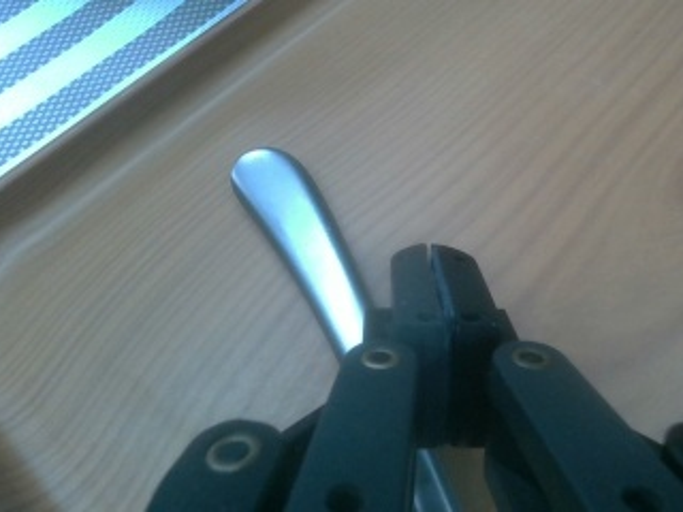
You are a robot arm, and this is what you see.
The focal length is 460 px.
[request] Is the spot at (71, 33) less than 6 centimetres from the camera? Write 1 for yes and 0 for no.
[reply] 0
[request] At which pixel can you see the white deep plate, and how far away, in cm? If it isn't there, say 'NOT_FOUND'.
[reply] NOT_FOUND
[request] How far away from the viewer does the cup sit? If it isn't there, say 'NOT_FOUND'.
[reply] NOT_FOUND
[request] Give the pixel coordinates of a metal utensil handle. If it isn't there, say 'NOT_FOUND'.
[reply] (295, 225)
